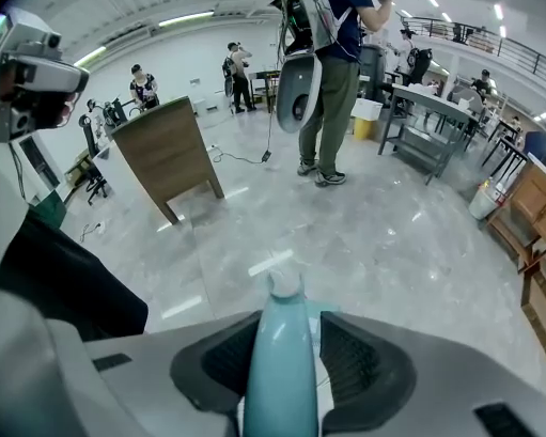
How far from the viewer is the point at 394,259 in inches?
29.26

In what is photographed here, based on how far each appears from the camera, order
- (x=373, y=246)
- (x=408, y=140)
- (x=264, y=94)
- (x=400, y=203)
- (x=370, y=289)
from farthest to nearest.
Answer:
(x=264, y=94)
(x=408, y=140)
(x=400, y=203)
(x=373, y=246)
(x=370, y=289)

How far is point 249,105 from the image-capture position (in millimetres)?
3559

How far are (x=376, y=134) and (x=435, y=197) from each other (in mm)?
1227

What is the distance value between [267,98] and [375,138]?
2431mm

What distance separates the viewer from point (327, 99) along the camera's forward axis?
0.816 m

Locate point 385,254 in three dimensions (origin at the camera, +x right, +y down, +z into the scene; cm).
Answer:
(63.6, 20.0, 77.4)

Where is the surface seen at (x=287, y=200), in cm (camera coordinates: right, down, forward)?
(10.7, -13.3, 117.8)

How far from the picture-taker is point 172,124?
800 millimetres

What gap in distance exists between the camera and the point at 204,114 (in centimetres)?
419.0

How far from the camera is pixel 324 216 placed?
3.368 ft

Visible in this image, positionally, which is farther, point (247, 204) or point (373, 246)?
point (247, 204)

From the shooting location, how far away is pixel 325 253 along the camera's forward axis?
84.0 centimetres

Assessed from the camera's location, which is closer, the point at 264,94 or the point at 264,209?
the point at 264,209

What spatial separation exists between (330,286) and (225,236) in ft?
2.264

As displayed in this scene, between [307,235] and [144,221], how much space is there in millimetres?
1384

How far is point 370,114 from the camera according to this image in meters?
1.585
